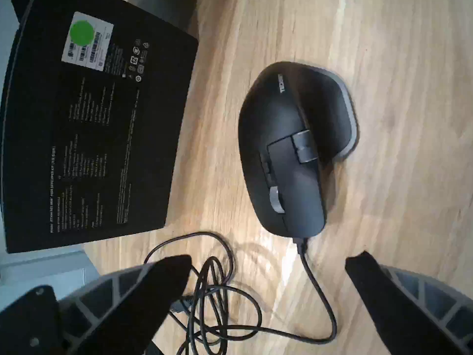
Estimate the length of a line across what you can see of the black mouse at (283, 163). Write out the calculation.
Real size ≈ 11.4 cm
Edges: (261, 223), (319, 68)
Size in pixels = √((319 − 261)² + (223 − 68)²) = 165 px
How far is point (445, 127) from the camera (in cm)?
12.7
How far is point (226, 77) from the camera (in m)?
0.21
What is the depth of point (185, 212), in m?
0.25
